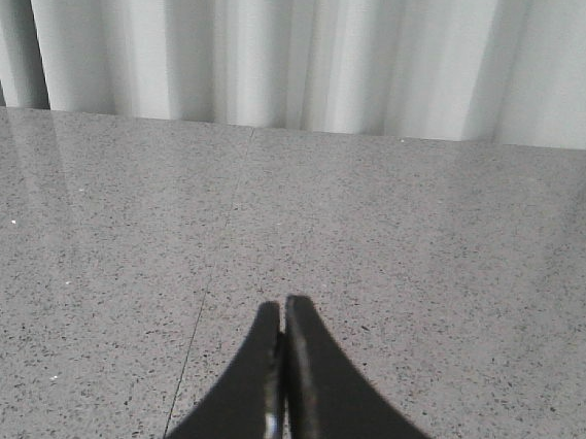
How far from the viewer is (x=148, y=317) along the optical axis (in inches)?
14.71

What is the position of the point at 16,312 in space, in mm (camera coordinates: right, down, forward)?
(-201, 68, 369)

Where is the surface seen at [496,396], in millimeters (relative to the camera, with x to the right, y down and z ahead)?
(132, 114, 342)

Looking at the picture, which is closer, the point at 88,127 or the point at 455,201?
the point at 455,201

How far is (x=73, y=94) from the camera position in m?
0.677

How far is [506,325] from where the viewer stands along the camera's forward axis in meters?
0.398

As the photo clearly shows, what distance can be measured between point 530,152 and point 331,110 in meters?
0.266

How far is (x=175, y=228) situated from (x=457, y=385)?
271 millimetres

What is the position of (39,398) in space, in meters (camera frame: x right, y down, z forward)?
(-0.155, 0.109, 0.312)

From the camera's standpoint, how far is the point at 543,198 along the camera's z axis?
0.570 meters

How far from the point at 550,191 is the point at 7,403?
1.835 feet

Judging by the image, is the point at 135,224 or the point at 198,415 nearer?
the point at 198,415

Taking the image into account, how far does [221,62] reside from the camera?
0.670 metres

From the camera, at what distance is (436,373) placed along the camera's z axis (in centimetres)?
35.3

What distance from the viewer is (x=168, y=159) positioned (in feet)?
1.926

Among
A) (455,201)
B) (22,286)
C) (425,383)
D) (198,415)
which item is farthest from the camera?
(455,201)

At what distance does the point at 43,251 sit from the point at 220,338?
0.182 meters

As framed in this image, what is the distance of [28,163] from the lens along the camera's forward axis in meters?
0.554

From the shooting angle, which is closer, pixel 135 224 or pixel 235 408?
pixel 235 408

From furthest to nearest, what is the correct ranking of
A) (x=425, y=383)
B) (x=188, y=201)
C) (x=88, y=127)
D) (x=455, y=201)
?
(x=88, y=127) → (x=455, y=201) → (x=188, y=201) → (x=425, y=383)

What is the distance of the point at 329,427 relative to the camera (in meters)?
0.068

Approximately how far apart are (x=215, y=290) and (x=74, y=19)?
438 millimetres

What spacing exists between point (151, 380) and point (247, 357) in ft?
0.875
